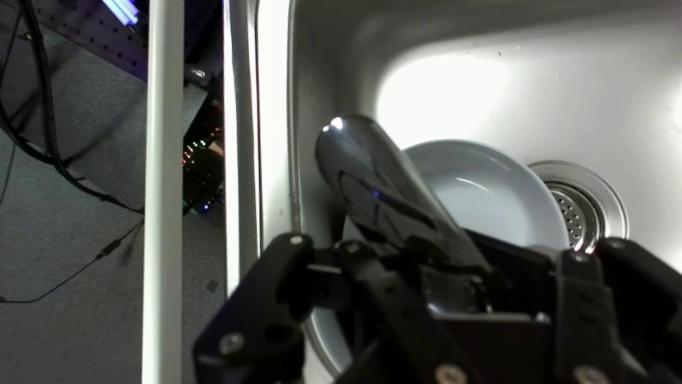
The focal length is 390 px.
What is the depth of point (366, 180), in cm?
14.5
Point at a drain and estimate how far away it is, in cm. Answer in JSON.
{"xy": [573, 208], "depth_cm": 38.1}
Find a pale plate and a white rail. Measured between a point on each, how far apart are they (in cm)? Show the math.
Pale plate: pixel (474, 186), depth ≈ 37.7 cm
White rail: pixel (164, 213), depth ≈ 22.2 cm
Difference in the image plane ≈ 22.9 cm
Depth difference = 37.7 − 22.2 = 15.5 cm
Straight-line distance = √(difference in the image plane² + depth difference²) = √(22.9² + 15.5²) = 27.7 cm
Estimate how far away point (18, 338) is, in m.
1.421
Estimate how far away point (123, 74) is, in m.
0.499
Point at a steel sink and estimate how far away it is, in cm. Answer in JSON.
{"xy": [533, 42], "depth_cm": 39.3}
